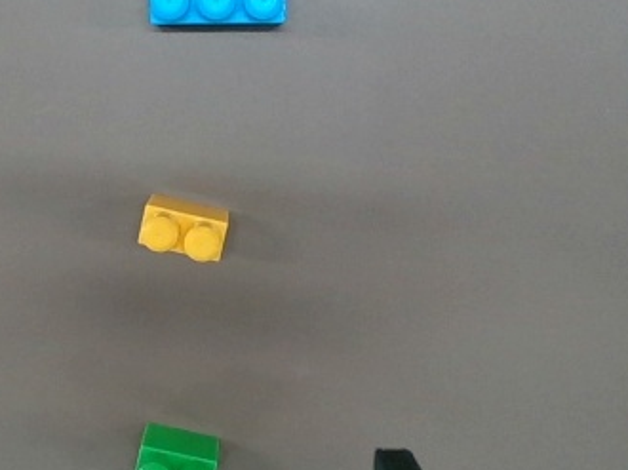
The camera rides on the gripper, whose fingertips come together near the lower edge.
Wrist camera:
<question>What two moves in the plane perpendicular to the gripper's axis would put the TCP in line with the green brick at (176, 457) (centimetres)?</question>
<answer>left: 1.4, then down: 18.9</answer>
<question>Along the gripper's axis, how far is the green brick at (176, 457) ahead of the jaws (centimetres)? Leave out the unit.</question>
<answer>40.1</answer>
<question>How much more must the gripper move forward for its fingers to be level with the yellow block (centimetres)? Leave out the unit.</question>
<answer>37.7</answer>
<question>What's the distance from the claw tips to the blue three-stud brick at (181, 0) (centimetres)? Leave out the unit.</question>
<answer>38.1</answer>
